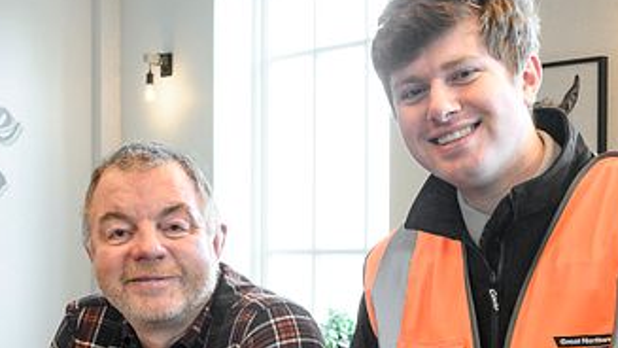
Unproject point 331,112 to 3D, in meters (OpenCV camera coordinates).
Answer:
(0.12, -0.34, 7.08)

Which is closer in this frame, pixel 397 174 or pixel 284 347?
pixel 284 347

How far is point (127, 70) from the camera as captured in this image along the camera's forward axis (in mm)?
7925

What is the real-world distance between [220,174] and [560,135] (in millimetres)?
5479

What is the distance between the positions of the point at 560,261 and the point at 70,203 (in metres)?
6.41

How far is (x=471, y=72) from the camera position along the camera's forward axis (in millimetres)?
1816

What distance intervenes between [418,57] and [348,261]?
511cm

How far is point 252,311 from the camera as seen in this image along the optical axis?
6.65 ft

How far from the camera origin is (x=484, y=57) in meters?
1.83

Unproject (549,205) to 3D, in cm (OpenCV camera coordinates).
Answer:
(33, 4, 179)

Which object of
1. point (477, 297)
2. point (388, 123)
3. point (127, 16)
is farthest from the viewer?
point (127, 16)

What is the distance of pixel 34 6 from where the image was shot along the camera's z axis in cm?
770

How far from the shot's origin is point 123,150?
2072 millimetres

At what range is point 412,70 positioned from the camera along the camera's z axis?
1.84 meters

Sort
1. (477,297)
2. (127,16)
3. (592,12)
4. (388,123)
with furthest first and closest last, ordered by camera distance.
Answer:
(127,16) → (388,123) → (592,12) → (477,297)

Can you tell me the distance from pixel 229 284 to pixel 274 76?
212 inches

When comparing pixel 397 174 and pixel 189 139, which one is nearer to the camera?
pixel 397 174

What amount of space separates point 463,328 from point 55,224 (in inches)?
246

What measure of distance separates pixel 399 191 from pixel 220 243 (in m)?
4.13

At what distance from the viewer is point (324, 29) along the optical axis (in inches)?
281

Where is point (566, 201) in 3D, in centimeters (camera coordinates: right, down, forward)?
(35, 4, 177)

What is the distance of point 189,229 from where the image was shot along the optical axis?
2.03 metres

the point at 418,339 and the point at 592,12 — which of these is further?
the point at 592,12
